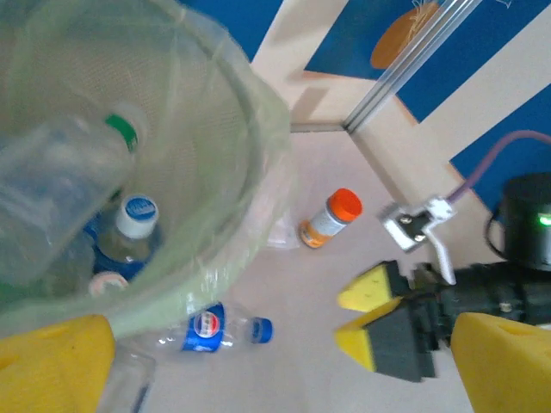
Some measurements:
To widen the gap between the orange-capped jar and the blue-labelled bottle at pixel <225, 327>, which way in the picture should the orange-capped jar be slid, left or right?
right

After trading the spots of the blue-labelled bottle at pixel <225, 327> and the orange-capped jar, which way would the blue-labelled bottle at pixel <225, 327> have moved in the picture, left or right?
right

